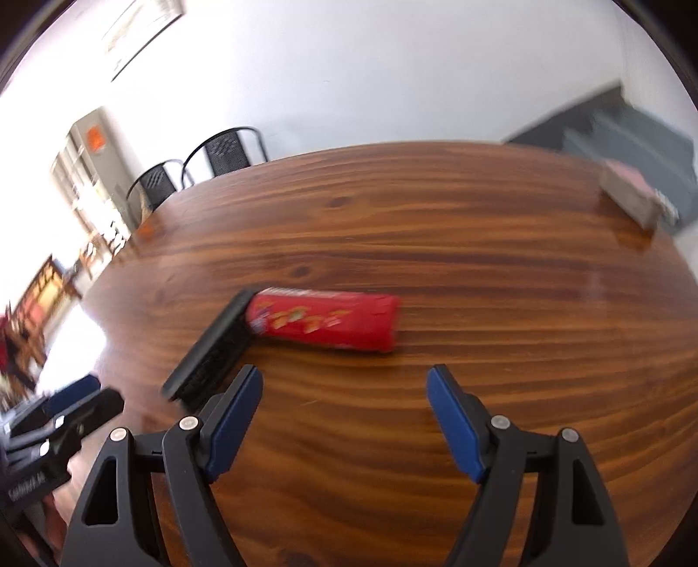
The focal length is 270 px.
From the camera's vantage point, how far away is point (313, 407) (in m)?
0.14

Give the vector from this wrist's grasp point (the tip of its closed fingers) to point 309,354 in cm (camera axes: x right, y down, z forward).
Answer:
(-2.2, -0.1, 3.8)

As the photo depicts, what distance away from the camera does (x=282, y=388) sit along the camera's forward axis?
15.4 cm

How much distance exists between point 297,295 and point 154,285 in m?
0.23

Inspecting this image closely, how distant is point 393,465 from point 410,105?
163.3cm

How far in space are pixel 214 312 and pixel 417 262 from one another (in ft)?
0.57

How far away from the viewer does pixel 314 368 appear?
15.9 cm

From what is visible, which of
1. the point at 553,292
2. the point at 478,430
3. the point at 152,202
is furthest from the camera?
the point at 152,202

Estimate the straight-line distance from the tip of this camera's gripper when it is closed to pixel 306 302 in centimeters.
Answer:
4.9

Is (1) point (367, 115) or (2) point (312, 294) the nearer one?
(2) point (312, 294)

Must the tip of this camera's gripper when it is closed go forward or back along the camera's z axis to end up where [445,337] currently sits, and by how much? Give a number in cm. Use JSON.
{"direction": "forward", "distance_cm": 2.5}

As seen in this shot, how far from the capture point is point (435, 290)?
18.0 centimetres

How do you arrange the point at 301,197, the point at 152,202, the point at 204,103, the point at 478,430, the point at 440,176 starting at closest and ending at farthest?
1. the point at 478,430
2. the point at 440,176
3. the point at 301,197
4. the point at 204,103
5. the point at 152,202

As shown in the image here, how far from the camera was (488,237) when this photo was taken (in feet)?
0.67

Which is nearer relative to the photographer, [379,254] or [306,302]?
[306,302]

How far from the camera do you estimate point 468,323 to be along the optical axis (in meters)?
0.16

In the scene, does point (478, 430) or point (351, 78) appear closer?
point (478, 430)

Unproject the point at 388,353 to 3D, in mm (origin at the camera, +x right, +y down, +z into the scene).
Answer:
(27, 33, 155)

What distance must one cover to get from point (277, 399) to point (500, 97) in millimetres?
1687

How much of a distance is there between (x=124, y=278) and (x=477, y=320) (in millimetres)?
462

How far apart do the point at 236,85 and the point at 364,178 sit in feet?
5.71

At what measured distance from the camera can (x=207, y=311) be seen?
0.22m

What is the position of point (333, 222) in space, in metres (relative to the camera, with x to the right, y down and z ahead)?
(-0.011, -0.076, 0.263)

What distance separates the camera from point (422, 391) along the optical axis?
13.6 cm

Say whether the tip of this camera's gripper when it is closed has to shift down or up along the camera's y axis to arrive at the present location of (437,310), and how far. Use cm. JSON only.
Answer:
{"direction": "up", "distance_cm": 2.8}

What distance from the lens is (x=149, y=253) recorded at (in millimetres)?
345

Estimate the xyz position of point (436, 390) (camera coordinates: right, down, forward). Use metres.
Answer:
(0.038, 0.038, 0.101)
